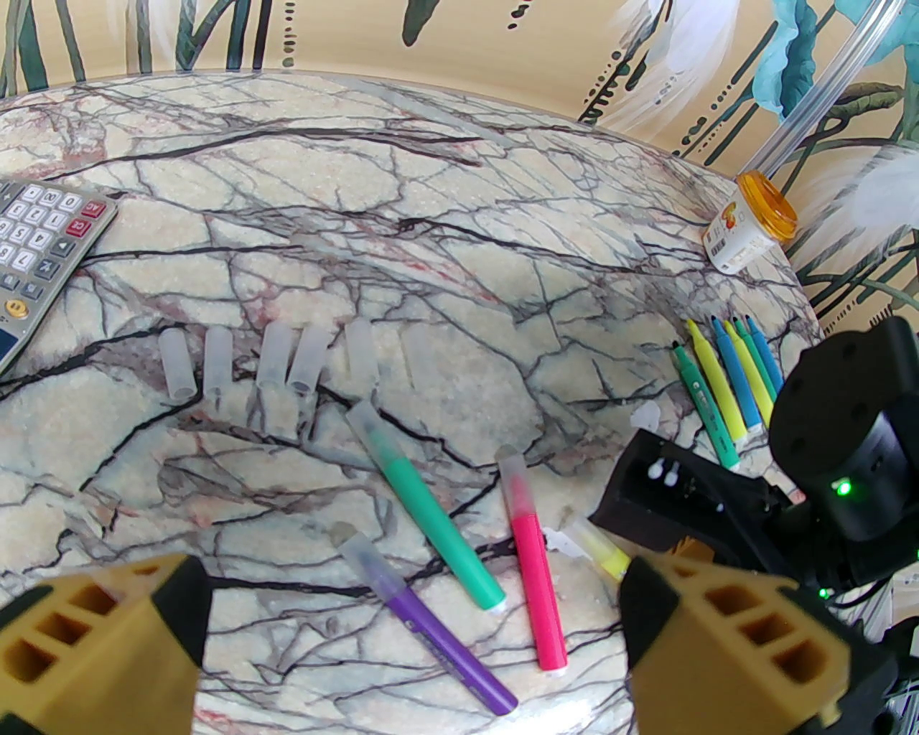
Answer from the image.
**Question:** Could you estimate how far the calculator is from the gripper's fingertips in each direction? Please give signed x, y, z in cm, where the axes are x right, y down, z forward.
**Answer:** -23.3, -12.9, 13.6

